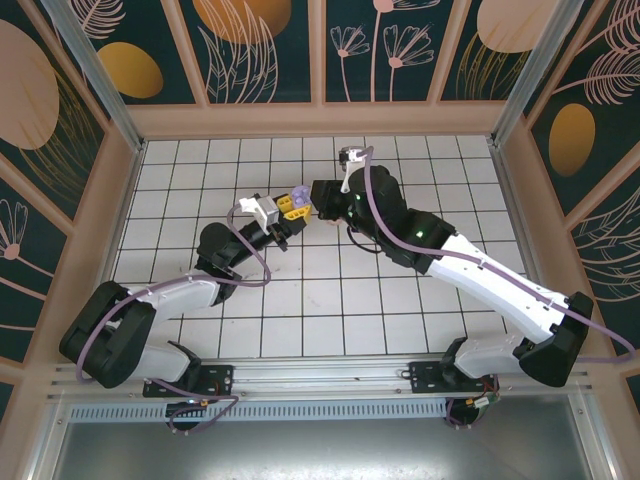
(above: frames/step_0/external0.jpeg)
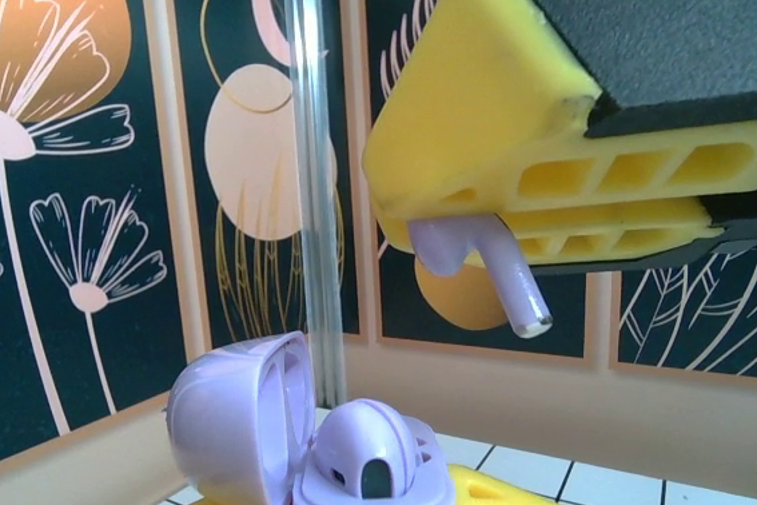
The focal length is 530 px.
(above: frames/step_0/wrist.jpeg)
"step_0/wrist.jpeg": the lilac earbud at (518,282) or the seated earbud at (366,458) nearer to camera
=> That would be the seated earbud.
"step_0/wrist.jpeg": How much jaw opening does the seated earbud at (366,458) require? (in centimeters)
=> About 1.3 cm, judging by the image.
